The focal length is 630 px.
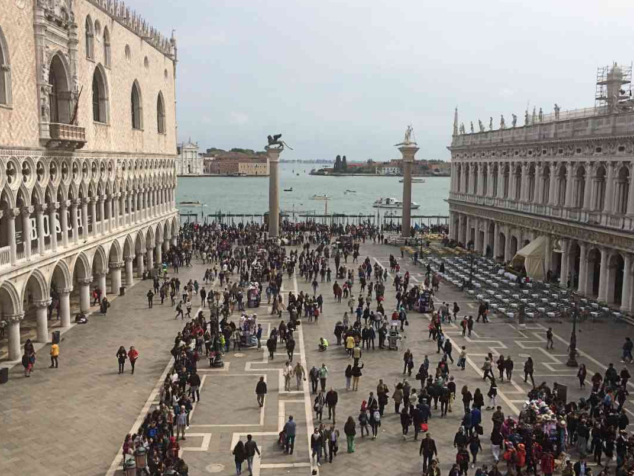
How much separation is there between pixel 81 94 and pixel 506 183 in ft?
108

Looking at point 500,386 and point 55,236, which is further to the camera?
point 55,236

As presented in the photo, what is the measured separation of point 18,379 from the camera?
22.8 metres

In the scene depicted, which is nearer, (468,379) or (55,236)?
(468,379)

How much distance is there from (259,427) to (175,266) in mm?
28715

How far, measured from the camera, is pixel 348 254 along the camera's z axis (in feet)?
173

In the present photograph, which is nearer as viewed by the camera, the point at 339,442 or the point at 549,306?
the point at 339,442

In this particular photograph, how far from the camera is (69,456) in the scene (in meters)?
16.9

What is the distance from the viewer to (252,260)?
46671mm

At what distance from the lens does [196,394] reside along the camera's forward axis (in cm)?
2067

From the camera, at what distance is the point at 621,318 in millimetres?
31518

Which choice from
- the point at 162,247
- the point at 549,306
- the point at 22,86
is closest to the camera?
the point at 22,86

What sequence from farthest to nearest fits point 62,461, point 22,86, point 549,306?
point 549,306 → point 22,86 → point 62,461

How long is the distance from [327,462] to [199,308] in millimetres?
18698

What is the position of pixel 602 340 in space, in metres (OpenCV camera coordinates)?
(12.92, 4.62, 28.29)

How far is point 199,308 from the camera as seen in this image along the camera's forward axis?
112 ft

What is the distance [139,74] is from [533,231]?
28939 millimetres

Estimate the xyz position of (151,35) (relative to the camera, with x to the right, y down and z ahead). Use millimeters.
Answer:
(-11978, -14633, 46025)

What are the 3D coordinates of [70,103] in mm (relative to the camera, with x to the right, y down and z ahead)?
(-11458, -6213, 29474)

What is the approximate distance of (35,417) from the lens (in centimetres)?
1943

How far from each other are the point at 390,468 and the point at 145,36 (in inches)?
1432

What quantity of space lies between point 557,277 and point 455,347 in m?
16.4

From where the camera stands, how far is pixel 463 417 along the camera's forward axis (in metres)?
18.9
